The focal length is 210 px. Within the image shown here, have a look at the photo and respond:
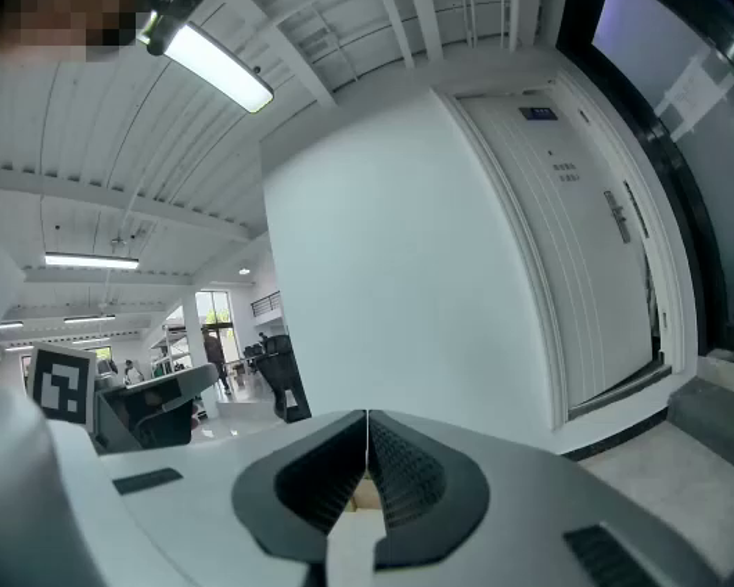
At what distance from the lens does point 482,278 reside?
980 millimetres

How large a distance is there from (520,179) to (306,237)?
1.378 meters

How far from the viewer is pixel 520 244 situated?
0.892 m

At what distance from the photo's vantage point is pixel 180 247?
8.458 ft

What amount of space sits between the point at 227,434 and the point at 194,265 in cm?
302.7

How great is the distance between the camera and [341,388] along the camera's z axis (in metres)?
1.242

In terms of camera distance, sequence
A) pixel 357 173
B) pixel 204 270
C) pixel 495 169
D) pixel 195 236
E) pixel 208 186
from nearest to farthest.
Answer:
1. pixel 495 169
2. pixel 357 173
3. pixel 208 186
4. pixel 195 236
5. pixel 204 270

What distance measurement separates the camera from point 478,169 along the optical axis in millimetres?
974

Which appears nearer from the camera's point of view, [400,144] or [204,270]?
[400,144]

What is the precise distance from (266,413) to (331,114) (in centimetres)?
405.8

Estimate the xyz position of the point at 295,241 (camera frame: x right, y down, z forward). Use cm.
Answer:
(-49.0, -35.8, 138.0)

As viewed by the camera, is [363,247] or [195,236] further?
[195,236]

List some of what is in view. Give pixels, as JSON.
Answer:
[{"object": "white door", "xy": [594, 276]}]

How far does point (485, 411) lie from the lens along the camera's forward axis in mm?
945

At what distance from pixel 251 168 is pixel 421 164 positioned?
5.729 ft

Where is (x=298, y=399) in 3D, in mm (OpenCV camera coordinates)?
(-665, 1016, 1826)

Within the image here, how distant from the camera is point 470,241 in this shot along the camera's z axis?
100.4 centimetres

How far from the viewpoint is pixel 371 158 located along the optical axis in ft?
3.926
